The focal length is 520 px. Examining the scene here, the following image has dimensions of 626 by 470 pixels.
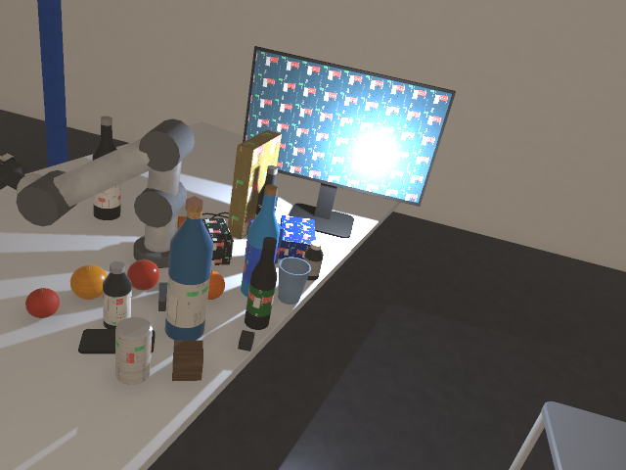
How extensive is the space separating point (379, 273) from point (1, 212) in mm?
1941

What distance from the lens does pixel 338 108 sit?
1.60 m

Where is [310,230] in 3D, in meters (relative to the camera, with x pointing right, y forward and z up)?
(-0.007, 1.579, 0.013)

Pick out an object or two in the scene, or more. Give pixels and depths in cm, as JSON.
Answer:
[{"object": "block", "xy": [245, 340], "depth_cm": 115.6}, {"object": "can", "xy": [133, 350], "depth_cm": 97.5}, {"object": "bottle", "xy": [189, 278], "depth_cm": 107.0}]

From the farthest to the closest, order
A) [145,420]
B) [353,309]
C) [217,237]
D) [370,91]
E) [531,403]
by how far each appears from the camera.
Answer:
1. [353,309]
2. [531,403]
3. [370,91]
4. [217,237]
5. [145,420]

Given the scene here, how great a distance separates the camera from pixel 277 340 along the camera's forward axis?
2.28m

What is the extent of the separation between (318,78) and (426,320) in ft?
4.88

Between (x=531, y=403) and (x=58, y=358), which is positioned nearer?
(x=58, y=358)

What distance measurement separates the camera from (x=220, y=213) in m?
1.70

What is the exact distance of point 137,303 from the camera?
123.8 cm

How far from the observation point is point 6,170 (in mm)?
1300

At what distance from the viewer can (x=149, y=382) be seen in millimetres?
1035

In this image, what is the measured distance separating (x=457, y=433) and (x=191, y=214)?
4.895ft

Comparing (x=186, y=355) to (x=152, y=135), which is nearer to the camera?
(x=186, y=355)

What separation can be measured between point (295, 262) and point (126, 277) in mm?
432

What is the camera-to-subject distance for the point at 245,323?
1245 mm

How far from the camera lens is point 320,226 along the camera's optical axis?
5.681 feet

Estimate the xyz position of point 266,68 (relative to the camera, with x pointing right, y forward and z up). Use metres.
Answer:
(-0.142, 1.580, 0.508)
